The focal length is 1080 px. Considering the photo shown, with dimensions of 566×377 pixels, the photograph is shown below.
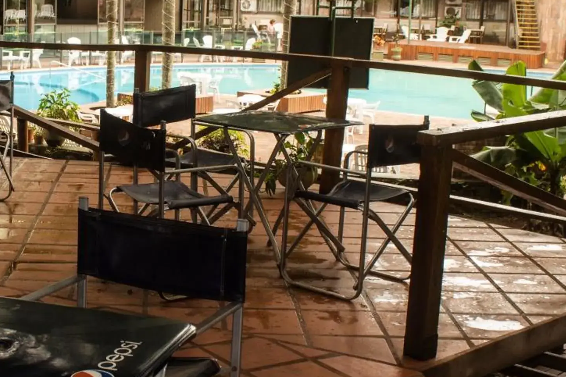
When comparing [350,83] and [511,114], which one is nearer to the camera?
[350,83]

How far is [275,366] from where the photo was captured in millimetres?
3701

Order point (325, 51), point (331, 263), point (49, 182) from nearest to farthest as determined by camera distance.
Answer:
point (331, 263)
point (49, 182)
point (325, 51)

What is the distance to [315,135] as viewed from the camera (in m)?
8.12

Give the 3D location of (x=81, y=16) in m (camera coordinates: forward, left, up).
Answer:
(33.85, 6.34, 5.41)

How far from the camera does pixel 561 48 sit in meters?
36.3

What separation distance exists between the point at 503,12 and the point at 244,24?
9016 mm

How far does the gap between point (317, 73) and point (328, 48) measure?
4068 millimetres

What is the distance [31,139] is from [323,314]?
36.8ft

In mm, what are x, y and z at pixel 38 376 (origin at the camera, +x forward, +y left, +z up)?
(1855, 426, -328)

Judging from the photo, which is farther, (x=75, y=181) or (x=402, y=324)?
(x=75, y=181)

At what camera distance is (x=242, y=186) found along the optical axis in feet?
15.6

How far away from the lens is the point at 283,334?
13.3 feet

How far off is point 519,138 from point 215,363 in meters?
6.35

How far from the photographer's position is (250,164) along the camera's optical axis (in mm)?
5684

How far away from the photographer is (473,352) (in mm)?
3983

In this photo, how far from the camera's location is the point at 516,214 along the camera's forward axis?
6357 millimetres

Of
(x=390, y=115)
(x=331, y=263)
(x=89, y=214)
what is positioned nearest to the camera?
(x=89, y=214)

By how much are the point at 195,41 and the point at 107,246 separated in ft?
88.2

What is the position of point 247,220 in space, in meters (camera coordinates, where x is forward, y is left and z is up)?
(2.50, 0.08, -0.07)

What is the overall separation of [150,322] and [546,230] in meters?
6.77

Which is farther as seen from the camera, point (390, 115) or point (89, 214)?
point (390, 115)

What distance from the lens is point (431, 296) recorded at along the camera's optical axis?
3822 mm
